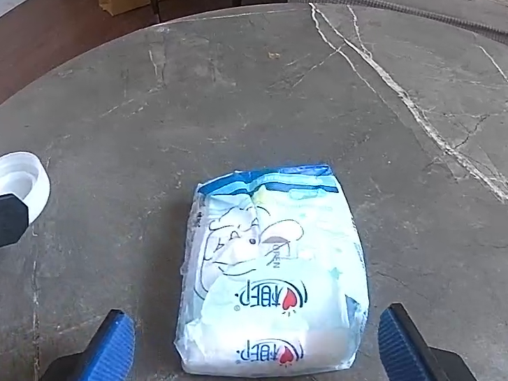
### Which half of a non-mirrored copy of this photo contains the lid, left or right?
left

### If the robot clears objects from right to left in the image, which does it pick first, the blue-and-white tissue pack or the lid?
the blue-and-white tissue pack

### If a banner gradually covered the image from the top down, which of the blue-and-white tissue pack or the lid would be hidden first?
the lid

### Ranked by vertical place in the image, with rank 1 nearest the top edge, which of the blue-and-white tissue pack or the lid has the lower-numbered rank?
the lid

